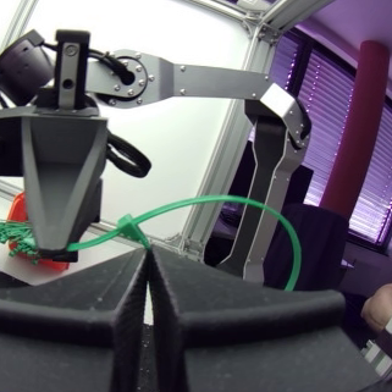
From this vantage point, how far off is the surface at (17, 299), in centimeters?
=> I'd say 3.8 cm.
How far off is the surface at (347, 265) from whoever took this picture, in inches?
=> Somewhere near 62.4 in.
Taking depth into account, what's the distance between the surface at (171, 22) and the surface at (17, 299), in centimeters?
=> Somewhere around 83.2 cm.
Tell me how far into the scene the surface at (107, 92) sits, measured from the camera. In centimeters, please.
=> I'd estimate 22.1 cm.
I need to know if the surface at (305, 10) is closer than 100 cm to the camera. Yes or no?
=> Yes
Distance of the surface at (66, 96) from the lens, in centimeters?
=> Close to 13.7 cm.
